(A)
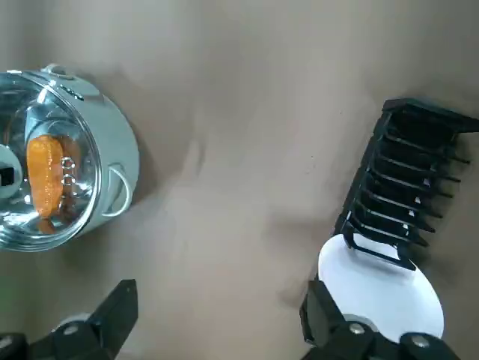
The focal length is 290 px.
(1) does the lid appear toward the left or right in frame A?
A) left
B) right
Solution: A) left
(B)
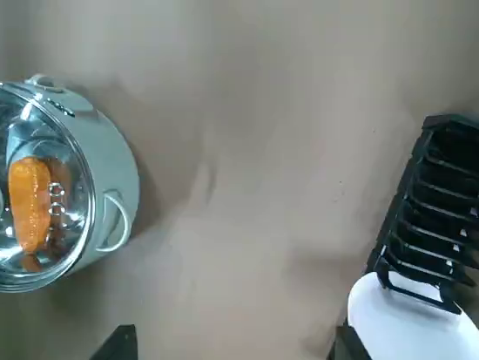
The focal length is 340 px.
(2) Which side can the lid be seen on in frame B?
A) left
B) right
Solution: A) left
